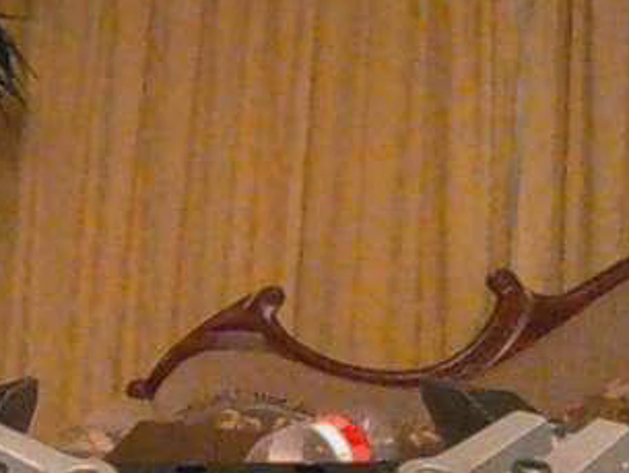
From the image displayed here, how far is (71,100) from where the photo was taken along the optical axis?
2514 millimetres

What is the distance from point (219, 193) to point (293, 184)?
23.2cm

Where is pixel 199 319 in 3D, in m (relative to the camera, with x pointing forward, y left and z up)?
(2.512, 0.362, -0.255)

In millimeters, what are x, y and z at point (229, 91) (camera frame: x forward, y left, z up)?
(2532, 268, 455)

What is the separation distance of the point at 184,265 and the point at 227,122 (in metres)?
0.47

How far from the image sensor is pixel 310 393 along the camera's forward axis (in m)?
1.93

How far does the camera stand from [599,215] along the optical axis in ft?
8.35

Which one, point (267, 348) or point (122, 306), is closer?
point (267, 348)

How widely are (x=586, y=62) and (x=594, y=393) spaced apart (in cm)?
113.4

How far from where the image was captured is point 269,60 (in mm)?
2536

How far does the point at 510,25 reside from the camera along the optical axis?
256.2 cm

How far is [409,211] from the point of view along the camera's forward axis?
2.56 m

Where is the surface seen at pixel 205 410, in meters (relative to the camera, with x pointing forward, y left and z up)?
(1.758, 0.239, -0.374)

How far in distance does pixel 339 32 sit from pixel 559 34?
2.168 feet

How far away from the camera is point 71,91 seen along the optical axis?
2.51m

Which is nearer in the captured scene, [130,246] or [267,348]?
[267,348]

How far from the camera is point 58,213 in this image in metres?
2.52

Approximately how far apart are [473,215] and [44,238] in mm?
1331

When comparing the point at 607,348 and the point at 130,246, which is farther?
the point at 130,246

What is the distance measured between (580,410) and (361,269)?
2.887ft

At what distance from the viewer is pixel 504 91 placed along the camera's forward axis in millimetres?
2556
